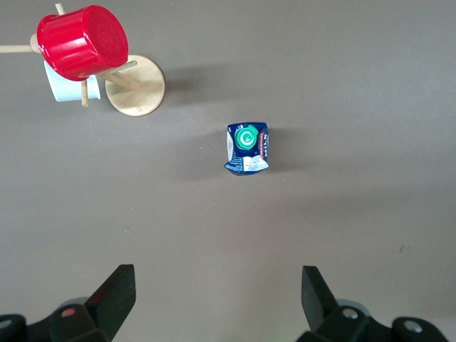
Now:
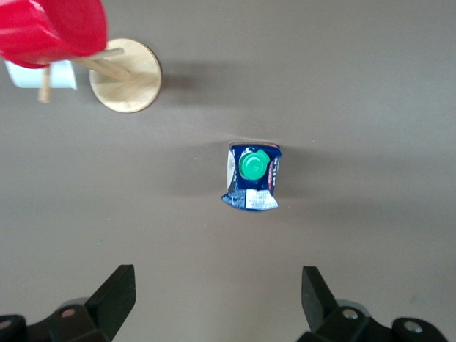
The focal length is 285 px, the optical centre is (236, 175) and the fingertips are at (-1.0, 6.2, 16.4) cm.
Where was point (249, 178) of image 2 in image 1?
[244, 148]
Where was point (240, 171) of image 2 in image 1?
[236, 143]
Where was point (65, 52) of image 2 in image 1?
[103, 65]
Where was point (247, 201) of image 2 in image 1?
[244, 166]
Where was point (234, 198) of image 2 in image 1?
[234, 164]
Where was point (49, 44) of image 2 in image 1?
[93, 60]
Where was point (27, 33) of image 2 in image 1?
[79, 54]
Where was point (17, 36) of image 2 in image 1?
[72, 57]
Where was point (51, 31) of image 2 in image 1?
[95, 50]
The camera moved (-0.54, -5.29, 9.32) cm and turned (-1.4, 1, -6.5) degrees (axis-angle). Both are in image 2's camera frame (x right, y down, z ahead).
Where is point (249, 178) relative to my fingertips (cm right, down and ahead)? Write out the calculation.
Same point in image 1: (244, 148)
Lens distortion: small
Corrected for the turn = (244, 148) rotated by (1.4, -1, 6.5) degrees = (242, 142)
Parallax in y = 142 − 178 = -36 px
Pixels from centre = 142 − 175 = -33 px
Depth = (focal length × move down − pixels from centre × move ahead) / parallax = (285 × (-5.29) − (-33) × 9.32) / (-36) = (-1507.65 − (-307.56)) / (-36) = -1200.09 / (-36) = 33.3 cm
Right of the camera = (x − centre x) × depth / focal length = (249 − 236) × 33.3 / 285 = 1.5 cm
Down from the camera = (y − centre y) × depth / focal length = (178 − 175) × 33.3 / 285 = 0.4 cm
From the fingertips = (right, down, depth) − fingertips = (1.5, 0.4, 33.3) − (-1.0, 6.2, 16.4) = (2.5, -5.8, 16.9) cm
Would closing now pinch that exact spot? no
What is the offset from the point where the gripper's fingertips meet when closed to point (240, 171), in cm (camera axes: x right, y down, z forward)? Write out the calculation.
Same point in image 1: (236, 143)
Lens distortion: small
Corrected for the turn = (236, 143) rotated by (1.4, -1, 6.5) degrees = (235, 136)
Parallax in y = 136 − 171 = -35 px
Pixels from centre = 136 − 175 = -39 px
Depth = (focal length × move down − pixels from centre × move ahead) / parallax = (285 × (-5.29) − (-39) × 9.32) / (-35) = (-1507.65 − (-363.48)) / (-35) = -1144.17 / (-35) = 32.7 cm
Right of the camera = (x − centre x) × depth / focal length = (240 − 236) × 32.7 / 285 = 0.5 cm
Down from the camera = (y − centre y) × depth / focal length = (171 − 175) × 32.7 / 285 = -0.5 cm
From the fingertips = (right, down, depth) − fingertips = (0.5, -0.5, 32.7) − (-1.0, 6.2, 16.4) = (1.5, -6.7, 16.3) cm
Would closing now pinch that exact spot? no
